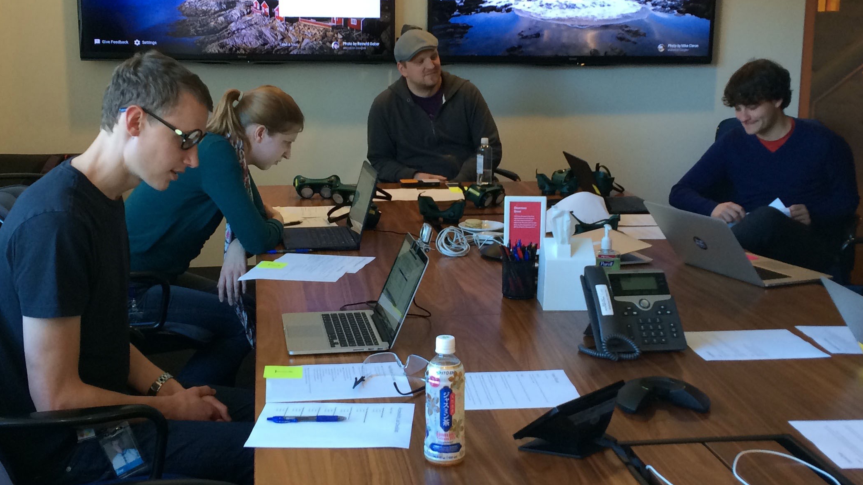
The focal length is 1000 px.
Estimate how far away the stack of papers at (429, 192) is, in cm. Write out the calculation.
Endpoints: (390, 195), (463, 193)
Actual span ≈ 30.5 cm
Span in pixels = √((463 - 390)² + (195 - 193)²) = 73 px
Distance from the camera = focal length · actual span / span in pixels = 1000 · 30.5 / 73 = 417.8 cm
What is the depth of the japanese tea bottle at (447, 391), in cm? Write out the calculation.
Endpoints: (444, 335), (444, 464)
Actual span ≈ 19.7 cm
Span in pixels = 464 - 335 = 129 px
Distance from the camera = focal length · actual span / span in pixels = 1000 · 19.7 / 129 = 152.7 cm
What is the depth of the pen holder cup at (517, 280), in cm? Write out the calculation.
Endpoints: (514, 259), (514, 299)
Actual span ≈ 10.1 cm
Span in pixels = 299 - 259 = 40 px
Distance from the camera = focal length · actual span / span in pixels = 1000 · 10.1 / 40 = 252.5 cm
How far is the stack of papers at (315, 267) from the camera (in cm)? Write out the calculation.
Endpoints: (241, 280), (373, 256)
Actual span ≈ 39.3 cm
Span in pixels = √((373 - 241)² + (280 - 256)²) = 134 px
Distance from the camera = focal length · actual span / span in pixels = 1000 · 39.3 / 134 = 293.3 cm
